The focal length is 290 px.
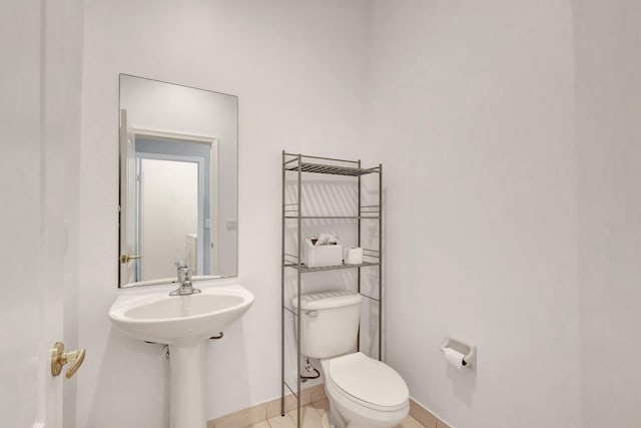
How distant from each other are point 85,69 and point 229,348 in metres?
1.55

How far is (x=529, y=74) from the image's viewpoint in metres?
1.25

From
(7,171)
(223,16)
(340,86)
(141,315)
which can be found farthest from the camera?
(340,86)

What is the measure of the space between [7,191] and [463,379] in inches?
71.4

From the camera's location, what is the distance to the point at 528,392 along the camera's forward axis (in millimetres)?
1245

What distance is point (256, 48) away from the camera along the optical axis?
1.75m

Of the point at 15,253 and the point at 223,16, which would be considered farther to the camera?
the point at 223,16

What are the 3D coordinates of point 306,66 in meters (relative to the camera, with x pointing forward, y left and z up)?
(1.92, 0.09, 0.96)

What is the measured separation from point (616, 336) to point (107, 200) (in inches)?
83.0

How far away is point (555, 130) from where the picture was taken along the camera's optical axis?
3.85 ft

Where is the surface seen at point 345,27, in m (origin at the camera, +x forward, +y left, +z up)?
(2.07, -0.17, 1.31)

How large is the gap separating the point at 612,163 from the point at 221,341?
1885 millimetres

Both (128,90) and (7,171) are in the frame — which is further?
(128,90)

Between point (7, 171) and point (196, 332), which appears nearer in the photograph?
point (7, 171)

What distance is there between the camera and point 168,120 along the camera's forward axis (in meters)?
1.54

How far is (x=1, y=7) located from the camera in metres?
0.38

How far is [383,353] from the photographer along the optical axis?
6.64 feet

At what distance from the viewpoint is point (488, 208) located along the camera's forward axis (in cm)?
140

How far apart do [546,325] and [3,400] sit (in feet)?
5.15

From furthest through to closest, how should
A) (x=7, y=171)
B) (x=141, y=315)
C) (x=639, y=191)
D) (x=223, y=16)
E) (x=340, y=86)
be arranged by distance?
(x=340, y=86) > (x=223, y=16) > (x=141, y=315) > (x=639, y=191) > (x=7, y=171)

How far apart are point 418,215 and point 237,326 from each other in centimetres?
123

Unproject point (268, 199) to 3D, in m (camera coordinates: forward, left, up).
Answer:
(1.78, 0.31, 0.08)

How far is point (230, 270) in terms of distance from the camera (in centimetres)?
166
